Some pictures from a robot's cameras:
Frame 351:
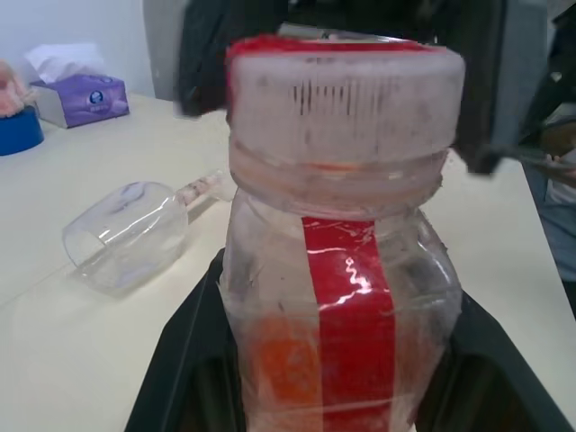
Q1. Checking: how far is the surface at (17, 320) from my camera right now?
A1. 24.7 cm

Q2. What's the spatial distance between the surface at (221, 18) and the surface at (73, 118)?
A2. 64.3 cm

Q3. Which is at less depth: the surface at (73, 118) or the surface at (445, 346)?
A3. the surface at (445, 346)

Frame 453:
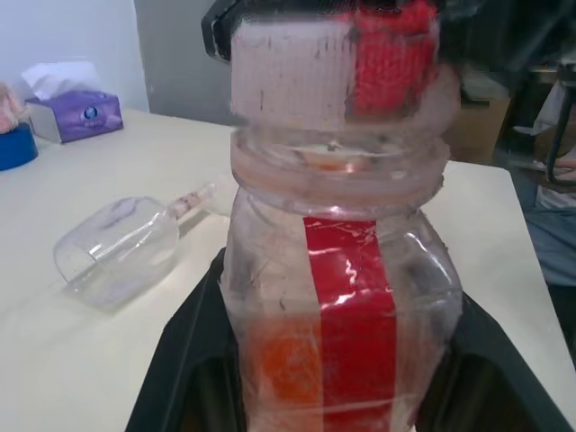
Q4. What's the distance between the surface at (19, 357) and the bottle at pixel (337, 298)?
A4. 27.0 cm

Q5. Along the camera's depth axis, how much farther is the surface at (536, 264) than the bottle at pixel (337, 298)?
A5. 28.1 cm

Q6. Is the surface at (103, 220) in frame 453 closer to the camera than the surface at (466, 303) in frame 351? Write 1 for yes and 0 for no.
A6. 0

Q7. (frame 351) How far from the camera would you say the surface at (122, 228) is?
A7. 26.3 cm

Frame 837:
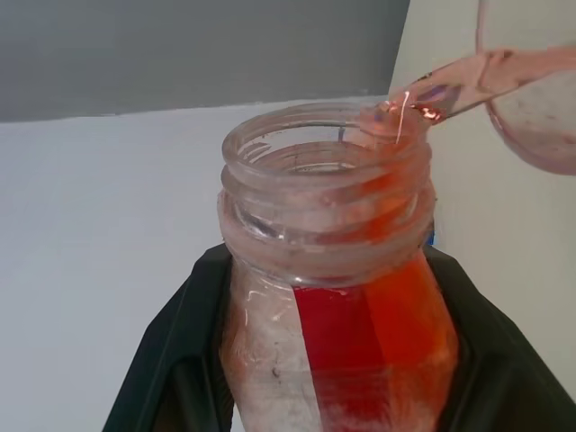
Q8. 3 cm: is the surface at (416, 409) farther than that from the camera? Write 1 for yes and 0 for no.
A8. 1

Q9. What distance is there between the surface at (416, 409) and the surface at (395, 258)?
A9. 2.7 cm

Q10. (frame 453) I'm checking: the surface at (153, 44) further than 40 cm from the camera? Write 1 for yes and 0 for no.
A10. 1

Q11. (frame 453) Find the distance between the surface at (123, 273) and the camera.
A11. 29.2 cm

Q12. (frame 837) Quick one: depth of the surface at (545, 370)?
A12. 6.2 cm

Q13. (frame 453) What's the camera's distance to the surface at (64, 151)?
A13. 57.5 cm

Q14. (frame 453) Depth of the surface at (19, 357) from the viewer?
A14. 23.5 cm

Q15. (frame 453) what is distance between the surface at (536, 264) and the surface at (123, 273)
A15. 37.7 cm

